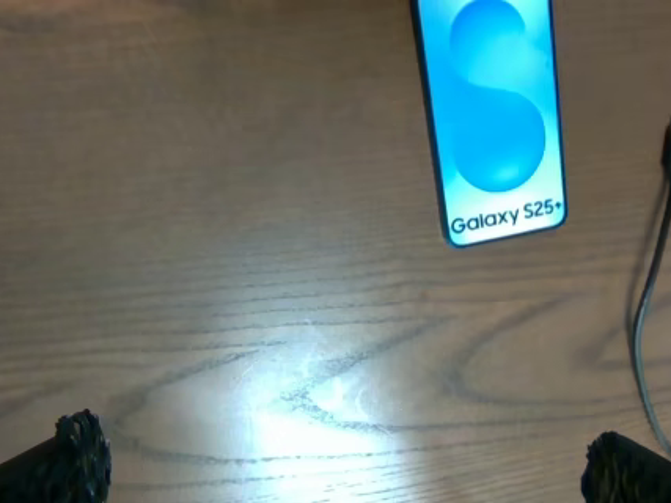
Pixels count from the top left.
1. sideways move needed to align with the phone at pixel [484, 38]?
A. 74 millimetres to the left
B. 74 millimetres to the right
B
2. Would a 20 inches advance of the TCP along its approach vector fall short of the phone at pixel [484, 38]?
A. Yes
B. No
B
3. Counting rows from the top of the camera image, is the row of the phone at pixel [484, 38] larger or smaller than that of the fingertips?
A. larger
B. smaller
B
